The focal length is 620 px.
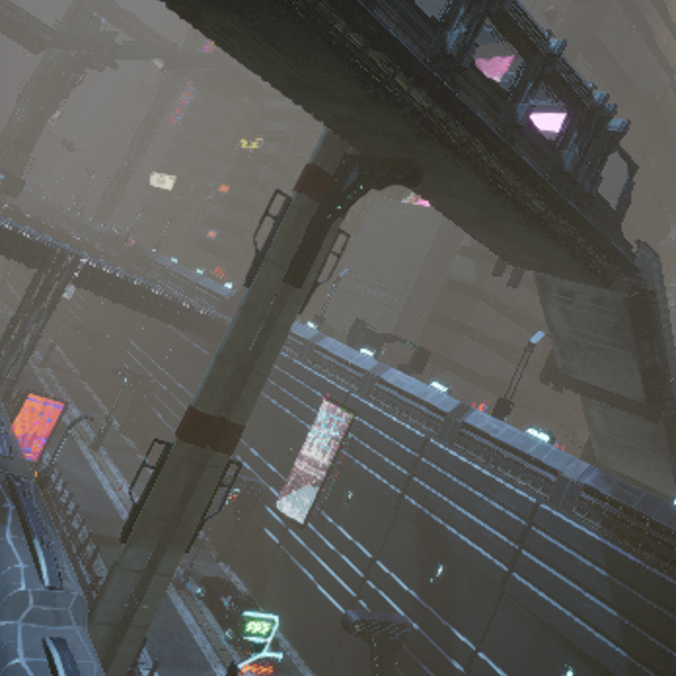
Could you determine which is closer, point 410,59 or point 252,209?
point 410,59

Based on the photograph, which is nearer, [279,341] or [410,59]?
[410,59]

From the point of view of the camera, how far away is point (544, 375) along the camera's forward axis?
31.4 m

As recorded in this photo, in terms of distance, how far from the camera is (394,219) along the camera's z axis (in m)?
53.8

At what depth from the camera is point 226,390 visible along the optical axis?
68.6 feet

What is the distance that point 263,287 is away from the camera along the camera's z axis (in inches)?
811

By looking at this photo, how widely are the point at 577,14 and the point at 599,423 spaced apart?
36884 mm

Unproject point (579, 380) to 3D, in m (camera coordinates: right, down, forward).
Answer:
(11.01, 1.73, 30.09)

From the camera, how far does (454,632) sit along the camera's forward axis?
26913mm

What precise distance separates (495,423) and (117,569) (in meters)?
17.0

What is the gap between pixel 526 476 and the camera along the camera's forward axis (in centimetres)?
2720

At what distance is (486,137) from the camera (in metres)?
16.7

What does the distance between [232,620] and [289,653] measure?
363 centimetres

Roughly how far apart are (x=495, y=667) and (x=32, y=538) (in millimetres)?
17320

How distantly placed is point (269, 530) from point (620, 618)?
18.6 meters

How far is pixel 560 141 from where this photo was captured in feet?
61.6

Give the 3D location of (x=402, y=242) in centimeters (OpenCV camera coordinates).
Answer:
(532, -826, 5221)

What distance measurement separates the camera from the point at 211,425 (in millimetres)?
20909

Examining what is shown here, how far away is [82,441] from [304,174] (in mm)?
31870

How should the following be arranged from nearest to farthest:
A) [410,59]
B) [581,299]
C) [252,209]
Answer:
1. [410,59]
2. [581,299]
3. [252,209]

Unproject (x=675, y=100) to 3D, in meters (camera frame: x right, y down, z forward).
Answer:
(31.89, -22.82, 58.93)

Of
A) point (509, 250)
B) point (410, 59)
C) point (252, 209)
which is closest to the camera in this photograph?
point (410, 59)

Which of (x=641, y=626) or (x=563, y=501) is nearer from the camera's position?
(x=641, y=626)
